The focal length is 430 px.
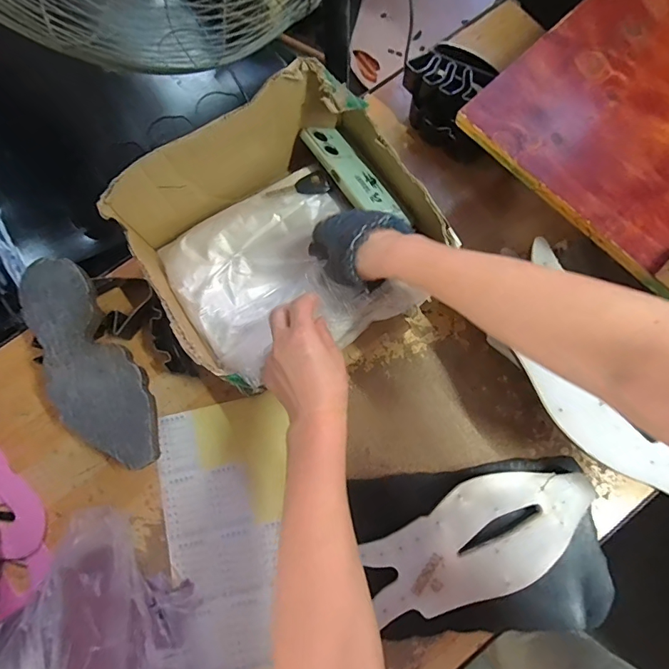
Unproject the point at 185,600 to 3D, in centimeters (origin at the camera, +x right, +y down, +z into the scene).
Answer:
(-15.8, 28.2, 45.3)

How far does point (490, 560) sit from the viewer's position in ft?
1.438

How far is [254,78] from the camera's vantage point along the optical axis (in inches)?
37.27

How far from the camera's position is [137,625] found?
0.422m

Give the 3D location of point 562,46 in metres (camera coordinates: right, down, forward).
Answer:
(0.219, -0.277, 0.410)

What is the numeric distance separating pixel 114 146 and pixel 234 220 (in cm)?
62.6

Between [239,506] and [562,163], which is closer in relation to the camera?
[562,163]

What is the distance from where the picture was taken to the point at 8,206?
0.883 metres

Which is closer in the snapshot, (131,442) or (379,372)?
(131,442)

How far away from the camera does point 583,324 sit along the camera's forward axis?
27.1 centimetres

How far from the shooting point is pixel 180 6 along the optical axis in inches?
22.76

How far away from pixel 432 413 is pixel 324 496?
22.9 centimetres

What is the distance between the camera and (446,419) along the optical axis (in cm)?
49.9

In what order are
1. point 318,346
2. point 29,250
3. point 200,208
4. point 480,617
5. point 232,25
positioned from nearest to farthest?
point 318,346
point 480,617
point 200,208
point 232,25
point 29,250

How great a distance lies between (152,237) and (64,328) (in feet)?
0.471

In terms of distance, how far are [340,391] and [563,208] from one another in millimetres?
262

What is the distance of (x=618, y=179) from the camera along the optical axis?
0.385 metres

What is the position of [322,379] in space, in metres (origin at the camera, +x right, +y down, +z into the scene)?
(-0.010, 0.038, 0.360)

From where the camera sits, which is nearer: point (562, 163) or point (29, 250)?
point (562, 163)

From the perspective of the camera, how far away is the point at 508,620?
1.453 ft

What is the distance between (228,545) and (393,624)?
194 millimetres

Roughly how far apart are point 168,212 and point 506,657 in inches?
32.74

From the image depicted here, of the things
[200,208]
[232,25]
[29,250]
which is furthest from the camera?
[29,250]
